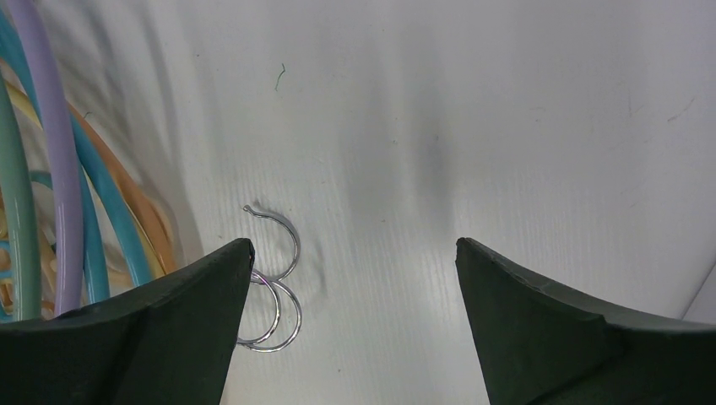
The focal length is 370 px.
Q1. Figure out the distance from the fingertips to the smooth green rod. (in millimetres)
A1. 170

